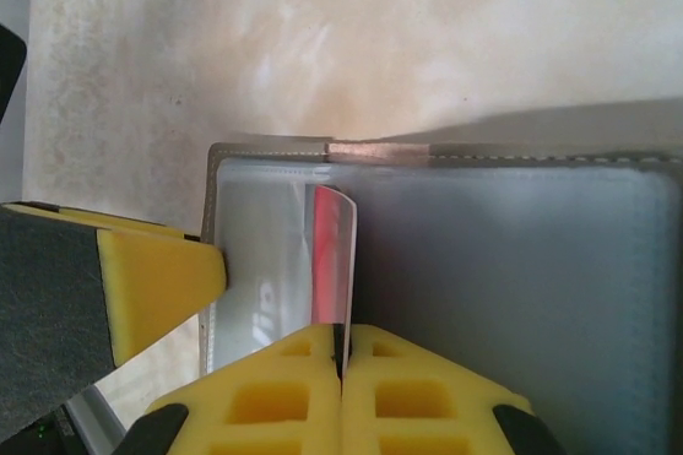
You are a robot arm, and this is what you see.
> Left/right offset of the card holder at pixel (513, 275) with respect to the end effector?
right by 3.1 centimetres
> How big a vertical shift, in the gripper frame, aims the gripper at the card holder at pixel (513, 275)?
up by 1.7 centimetres
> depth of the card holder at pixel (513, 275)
8.8 centimetres
